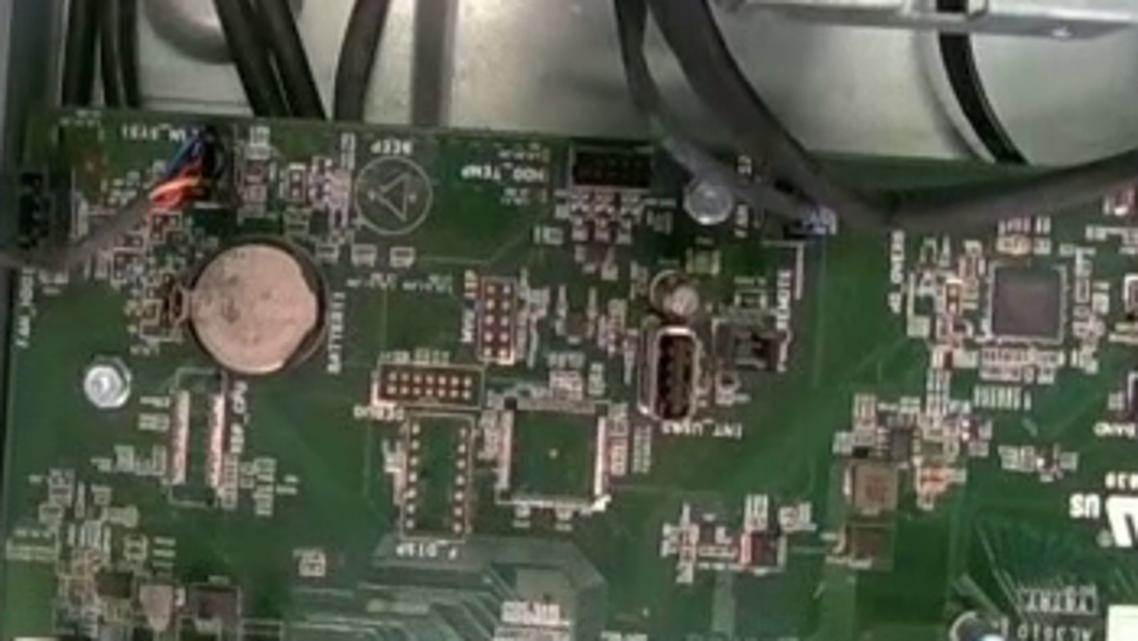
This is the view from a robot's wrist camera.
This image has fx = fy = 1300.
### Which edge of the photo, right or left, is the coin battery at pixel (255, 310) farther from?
right

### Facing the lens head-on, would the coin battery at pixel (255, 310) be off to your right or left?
right

